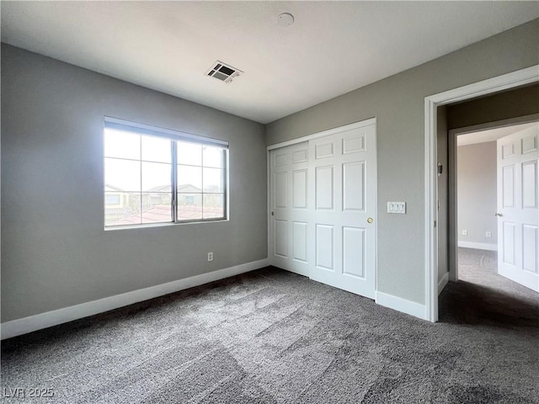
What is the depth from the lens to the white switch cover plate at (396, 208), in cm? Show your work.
Opposite edges: (386, 207), (406, 207)
Actual span across the line of sight ≈ 21.4 cm
Span in pixels = 406 - 386 = 20 px
Focal length ≈ 220 px
Depth = focal length * actual span / span in pixels = 220 * 21.4 / 20 = 235.4 cm
